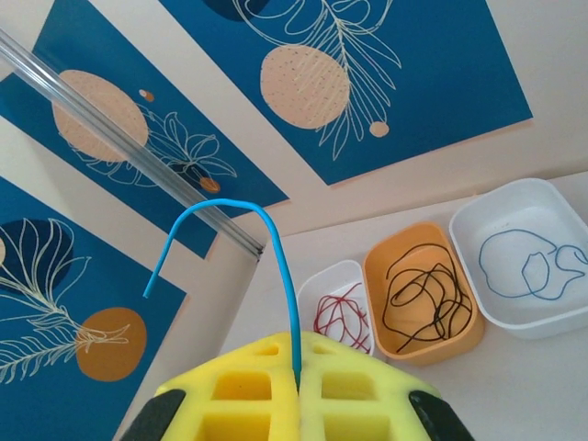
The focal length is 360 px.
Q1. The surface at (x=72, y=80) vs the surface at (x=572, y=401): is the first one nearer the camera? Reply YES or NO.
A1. NO.

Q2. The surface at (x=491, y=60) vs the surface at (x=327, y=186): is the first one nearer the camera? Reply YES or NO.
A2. YES.

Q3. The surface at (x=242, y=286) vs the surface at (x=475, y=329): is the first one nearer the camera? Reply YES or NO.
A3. NO.

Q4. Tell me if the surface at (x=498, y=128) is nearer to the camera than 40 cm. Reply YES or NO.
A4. NO.

